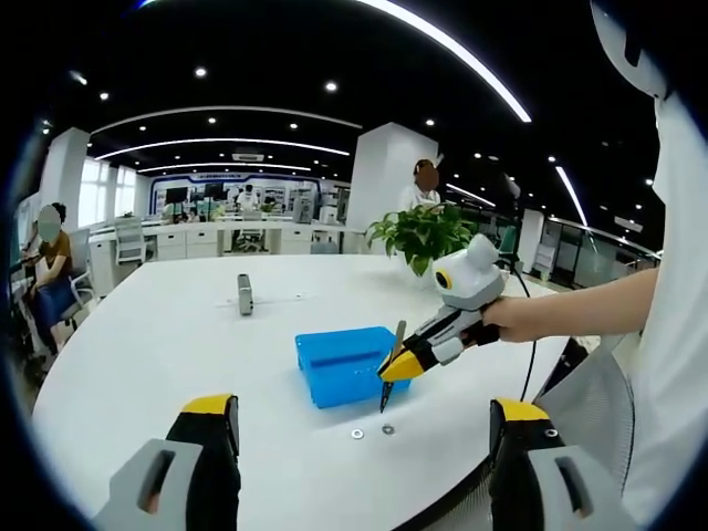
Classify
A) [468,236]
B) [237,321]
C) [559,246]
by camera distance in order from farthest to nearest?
[559,246]
[468,236]
[237,321]

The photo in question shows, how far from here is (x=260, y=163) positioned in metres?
4.54

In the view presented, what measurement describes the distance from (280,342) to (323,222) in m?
3.30

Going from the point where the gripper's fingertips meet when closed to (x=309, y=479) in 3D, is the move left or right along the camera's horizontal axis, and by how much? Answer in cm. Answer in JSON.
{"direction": "left", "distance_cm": 6.3}

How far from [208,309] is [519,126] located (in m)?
3.48

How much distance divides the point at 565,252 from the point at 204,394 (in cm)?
627.2

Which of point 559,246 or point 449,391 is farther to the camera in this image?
point 559,246

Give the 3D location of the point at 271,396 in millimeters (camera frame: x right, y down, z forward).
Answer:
(-133, 153, 279)

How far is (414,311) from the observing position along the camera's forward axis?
2.114 feet

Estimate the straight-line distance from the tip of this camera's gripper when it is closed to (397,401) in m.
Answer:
0.23

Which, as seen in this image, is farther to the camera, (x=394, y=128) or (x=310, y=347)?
(x=394, y=128)

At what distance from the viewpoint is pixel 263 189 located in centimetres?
473.3

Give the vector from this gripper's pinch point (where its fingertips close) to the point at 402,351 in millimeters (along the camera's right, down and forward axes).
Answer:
(37, 18, 150)

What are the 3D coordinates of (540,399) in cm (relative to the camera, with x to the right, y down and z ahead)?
(31.0, 20.3, 29.6)

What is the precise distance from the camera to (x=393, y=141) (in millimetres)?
2791

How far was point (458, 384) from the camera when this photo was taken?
35.3 cm

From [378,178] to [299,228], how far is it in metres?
1.32

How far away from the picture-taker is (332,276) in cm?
87.3

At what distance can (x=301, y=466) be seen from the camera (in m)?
0.19

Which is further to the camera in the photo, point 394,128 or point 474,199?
point 474,199

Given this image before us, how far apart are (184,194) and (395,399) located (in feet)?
18.37

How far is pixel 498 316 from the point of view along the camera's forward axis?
0.23 m

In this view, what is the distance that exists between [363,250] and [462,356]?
302.3 cm

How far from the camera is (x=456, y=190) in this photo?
4493mm

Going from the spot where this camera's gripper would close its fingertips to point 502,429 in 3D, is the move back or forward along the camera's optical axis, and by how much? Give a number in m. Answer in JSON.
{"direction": "back", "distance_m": 0.047}

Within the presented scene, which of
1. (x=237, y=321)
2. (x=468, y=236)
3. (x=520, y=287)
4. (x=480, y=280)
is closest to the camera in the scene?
(x=480, y=280)

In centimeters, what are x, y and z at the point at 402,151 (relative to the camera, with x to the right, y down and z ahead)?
(49.3, -192.9, 289.3)
